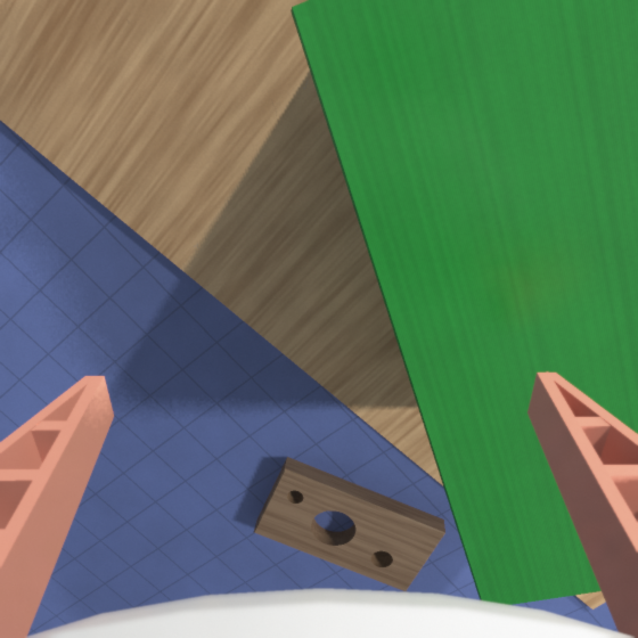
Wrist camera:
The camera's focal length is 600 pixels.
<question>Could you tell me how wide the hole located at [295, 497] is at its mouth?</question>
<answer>approximately 0.7 centimetres</answer>
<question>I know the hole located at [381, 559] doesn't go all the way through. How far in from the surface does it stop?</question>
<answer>approximately 0.7 centimetres</answer>
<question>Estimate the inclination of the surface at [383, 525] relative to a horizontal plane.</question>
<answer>approximately 0 degrees</answer>
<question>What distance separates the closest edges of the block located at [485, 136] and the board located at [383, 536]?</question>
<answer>approximately 5.3 centimetres</answer>
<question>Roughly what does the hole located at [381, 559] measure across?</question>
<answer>approximately 1.0 centimetres</answer>
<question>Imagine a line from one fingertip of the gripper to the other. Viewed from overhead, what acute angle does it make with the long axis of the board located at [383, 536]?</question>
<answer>approximately 23 degrees</answer>
